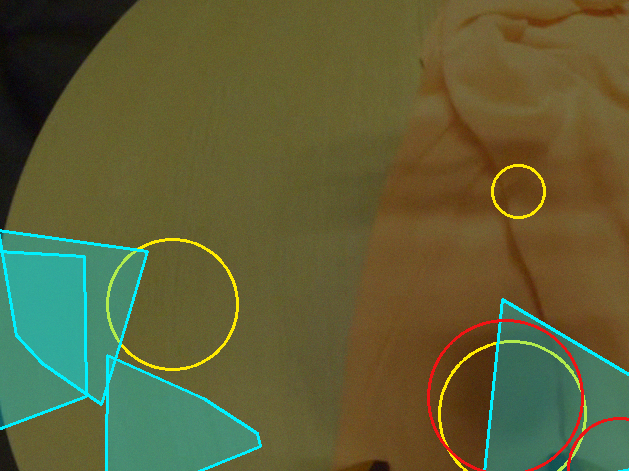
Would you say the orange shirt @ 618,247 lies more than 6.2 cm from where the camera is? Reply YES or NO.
YES

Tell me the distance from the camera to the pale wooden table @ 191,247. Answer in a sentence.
The pale wooden table @ 191,247 appears at a camera distance of 20.0 cm.

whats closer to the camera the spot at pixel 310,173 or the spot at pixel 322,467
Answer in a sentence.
Between the spot at pixel 310,173 and the spot at pixel 322,467, the one more in the foreground is the spot at pixel 322,467.

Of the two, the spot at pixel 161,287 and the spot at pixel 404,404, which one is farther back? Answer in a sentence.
Out of the spot at pixel 161,287 and the spot at pixel 404,404, the one further from the camera is the spot at pixel 161,287.

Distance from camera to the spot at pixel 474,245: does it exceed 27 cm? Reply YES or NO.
NO

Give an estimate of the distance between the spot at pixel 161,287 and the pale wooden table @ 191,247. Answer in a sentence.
The distance from the spot at pixel 161,287 to the pale wooden table @ 191,247 is 2.9 cm.

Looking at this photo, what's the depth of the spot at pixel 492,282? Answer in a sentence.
The camera sees the spot at pixel 492,282 at a depth of 13.6 cm.

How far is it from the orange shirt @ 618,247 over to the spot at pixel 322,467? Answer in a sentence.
The direct distance between the orange shirt @ 618,247 and the spot at pixel 322,467 works out to 15.7 cm.

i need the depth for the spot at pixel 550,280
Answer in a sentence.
The camera is separated from the spot at pixel 550,280 by 12.6 cm.

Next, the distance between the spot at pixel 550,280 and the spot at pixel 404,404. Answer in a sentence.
In the real scene, the spot at pixel 550,280 and the spot at pixel 404,404 are separated by 7.7 cm, point to point.

